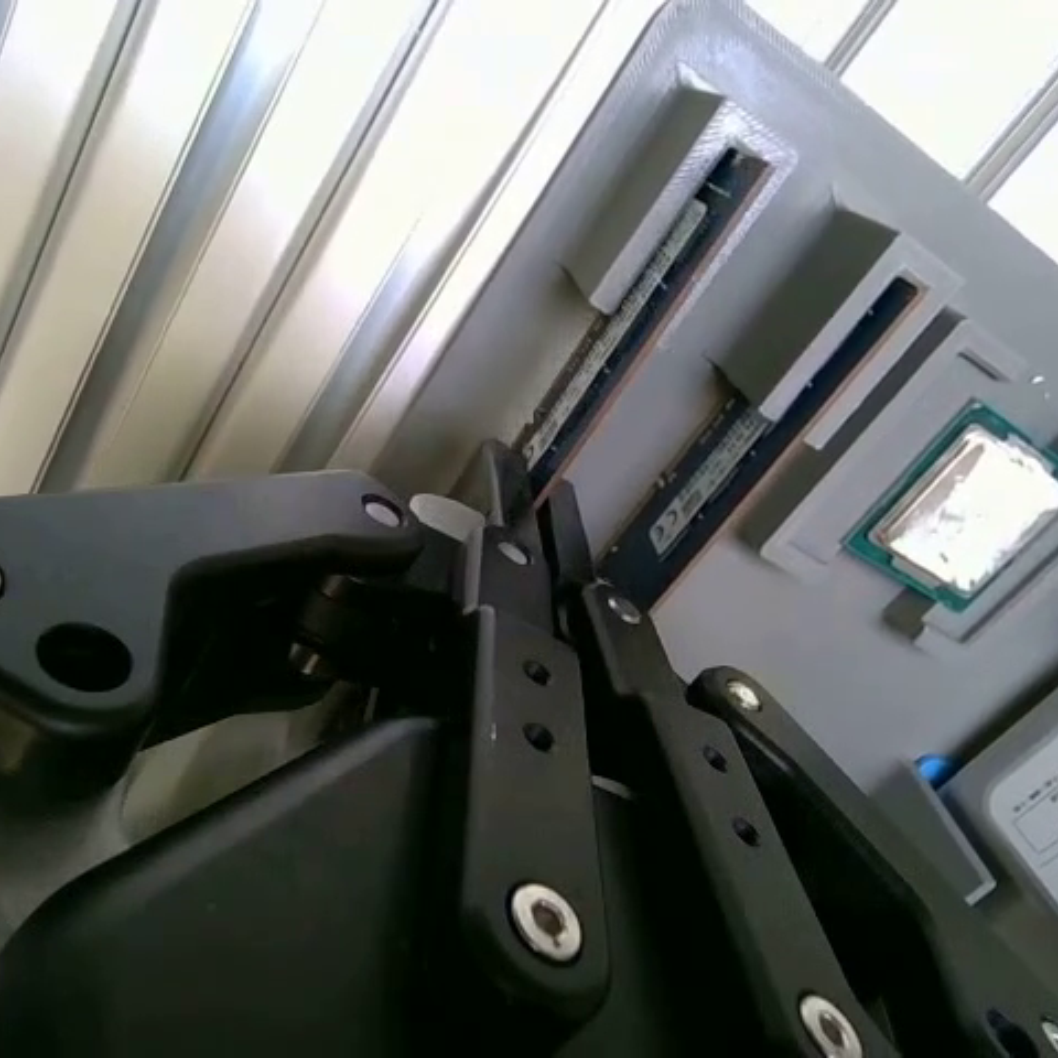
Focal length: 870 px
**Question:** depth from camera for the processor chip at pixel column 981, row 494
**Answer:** 6.8 in

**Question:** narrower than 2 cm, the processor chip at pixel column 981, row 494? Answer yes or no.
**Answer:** no

